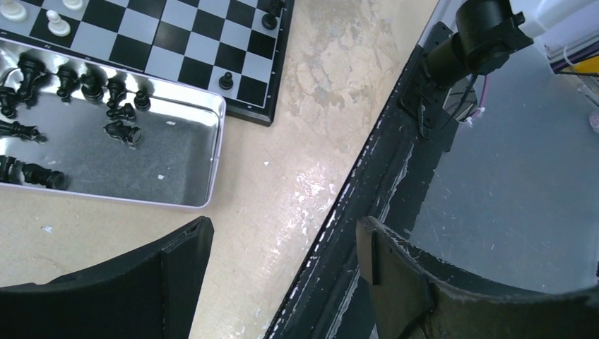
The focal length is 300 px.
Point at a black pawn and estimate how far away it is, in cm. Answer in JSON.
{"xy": [126, 112], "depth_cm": 29.6}
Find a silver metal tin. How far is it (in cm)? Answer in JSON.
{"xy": [159, 172], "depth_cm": 30.5}
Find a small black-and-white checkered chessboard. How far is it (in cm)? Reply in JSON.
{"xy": [179, 40], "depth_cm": 32.6}
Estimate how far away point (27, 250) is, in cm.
25.5
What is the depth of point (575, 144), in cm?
60.7
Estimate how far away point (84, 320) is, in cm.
6.0
